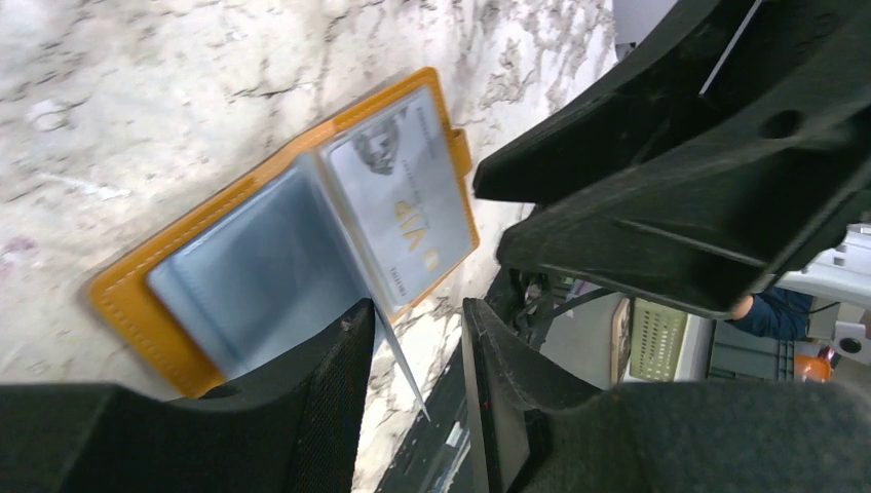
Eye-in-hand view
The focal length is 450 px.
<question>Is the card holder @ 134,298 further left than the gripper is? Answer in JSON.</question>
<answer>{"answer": true}</answer>
